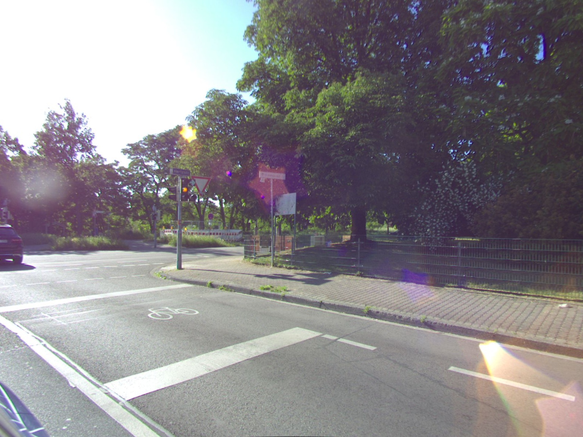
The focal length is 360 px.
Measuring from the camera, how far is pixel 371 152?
11356 mm

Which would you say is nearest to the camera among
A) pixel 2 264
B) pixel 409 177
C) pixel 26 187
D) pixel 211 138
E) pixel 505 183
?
pixel 505 183

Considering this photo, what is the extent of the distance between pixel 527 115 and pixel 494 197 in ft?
13.3

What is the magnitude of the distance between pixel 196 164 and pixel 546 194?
11220 mm

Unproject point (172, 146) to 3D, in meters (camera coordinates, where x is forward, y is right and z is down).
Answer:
(47.63, -15.52, -9.14)

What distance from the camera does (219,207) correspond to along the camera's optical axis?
196ft

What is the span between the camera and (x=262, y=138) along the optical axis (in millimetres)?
14077

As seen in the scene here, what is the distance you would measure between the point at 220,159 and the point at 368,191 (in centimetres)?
674

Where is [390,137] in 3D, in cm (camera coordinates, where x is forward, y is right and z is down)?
(1337, 367, -292)

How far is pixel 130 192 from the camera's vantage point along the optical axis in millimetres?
48249

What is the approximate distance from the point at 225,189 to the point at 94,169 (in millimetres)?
31583

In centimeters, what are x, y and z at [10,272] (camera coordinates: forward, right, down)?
(1035, -791, 148)

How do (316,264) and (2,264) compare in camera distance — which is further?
(2,264)

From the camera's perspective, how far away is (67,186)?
39716 millimetres

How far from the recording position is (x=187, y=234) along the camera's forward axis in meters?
31.7

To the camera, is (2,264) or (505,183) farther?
(2,264)

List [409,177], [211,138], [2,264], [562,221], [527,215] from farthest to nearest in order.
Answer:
[211,138] > [2,264] > [409,177] > [527,215] > [562,221]

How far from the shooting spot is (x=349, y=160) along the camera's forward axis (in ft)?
38.0

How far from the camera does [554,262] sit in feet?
27.5

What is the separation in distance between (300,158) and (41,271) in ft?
33.7

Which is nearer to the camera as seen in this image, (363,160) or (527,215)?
(527,215)

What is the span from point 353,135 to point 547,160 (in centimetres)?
554

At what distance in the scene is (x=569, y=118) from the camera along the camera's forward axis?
10264 mm
